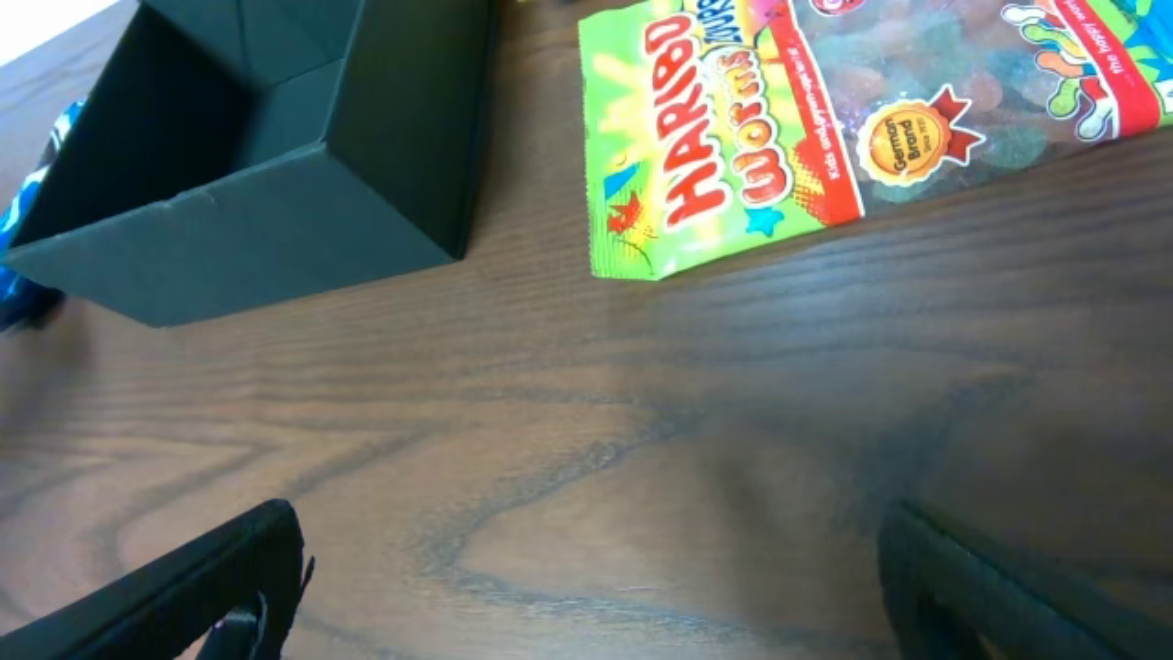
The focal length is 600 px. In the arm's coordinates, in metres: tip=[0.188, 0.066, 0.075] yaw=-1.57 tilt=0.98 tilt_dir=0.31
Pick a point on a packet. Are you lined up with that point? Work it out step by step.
Packet: pixel (789, 112)
Where the gripper would land if lowered vertically: (710, 585)
Offset right in the picture ≈ 0.045 m
Offset up in the picture ≈ 0.145 m
Picture right, in the arm's axes = (cos(yaw), sin(yaw)) = (cos(-1.57), sin(-1.57)) = (0.001, -1.000)
Picture up, in the arm's axes = (-sin(yaw), cos(yaw)) = (1.000, 0.001)
Move = offset right * picture right + offset up * picture up = 0.045 * (0.001, -1.000) + 0.145 * (1.000, 0.001) = (0.145, -0.045) m
Goal = tip + move = (0.188, 0.066) + (0.145, -0.045) = (0.333, 0.021) m
Distance to move = sqrt(0.145^2 + (-0.045)^2) = 0.152 m
Lined up (within 0.02 m)? 0.152 >= 0.02, so no
